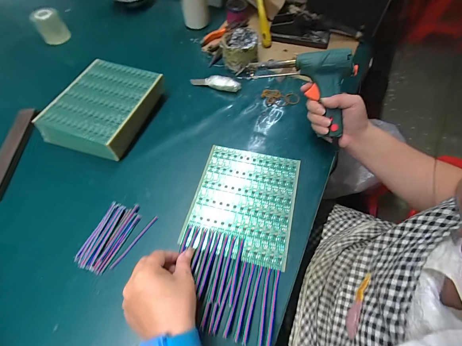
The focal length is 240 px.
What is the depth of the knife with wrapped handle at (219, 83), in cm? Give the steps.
Endpoints: (190, 79), (241, 88)
Physical size ≈ 11.4 cm
Size in the image = √((241 - 190)² + (88 - 79)²) = 52 px
Depth = focal length · physical size / size in the image = 240 · 11.4 / 52 = 52.6 cm
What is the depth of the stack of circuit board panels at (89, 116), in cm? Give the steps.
Endpoints: (32, 122), (163, 75)
Physical size ≈ 28.2 cm
Size in the image = √((163 - 32)² + (122 - 75)²) = 139 px
Depth = focal length · physical size / size in the image = 240 · 28.2 / 139 = 48.7 cm
